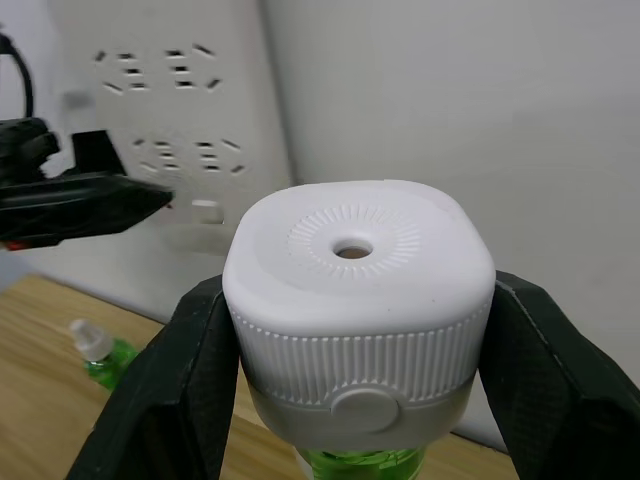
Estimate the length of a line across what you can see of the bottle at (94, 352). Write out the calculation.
True span ≈ 4.0 cm
Edge pixels: (85, 367), (107, 333)
Span in pixels = sqrt((107 - 85)^2 + (367 - 333)^2) = 40 px
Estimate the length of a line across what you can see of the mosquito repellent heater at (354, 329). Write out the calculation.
True span ≈ 4.7 cm
Edge pixels: (236, 329), (483, 329)
Span in pixels = 483 - 236 = 247 px
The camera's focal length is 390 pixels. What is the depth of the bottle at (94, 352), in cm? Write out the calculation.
Distance from the camera = focal length * true span / span in pixels = 390 * 4.0 / 40 = 39.0 cm
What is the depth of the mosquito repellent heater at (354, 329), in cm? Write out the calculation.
Distance from the camera = focal length * true span / span in pixels = 390 * 4.7 / 247 = 7.4 cm
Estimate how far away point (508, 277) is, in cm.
8.4
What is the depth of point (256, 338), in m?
0.072
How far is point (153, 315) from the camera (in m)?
0.483
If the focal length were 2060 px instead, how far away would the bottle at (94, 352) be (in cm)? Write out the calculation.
Distance from the camera = focal length * true span / span in pixels = 2060 * 4.0 / 40 = 206.0 cm
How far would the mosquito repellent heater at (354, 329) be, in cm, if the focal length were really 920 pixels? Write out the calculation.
Distance from the camera = focal length * true span / span in pixels = 920 * 4.7 / 247 = 17.5 cm
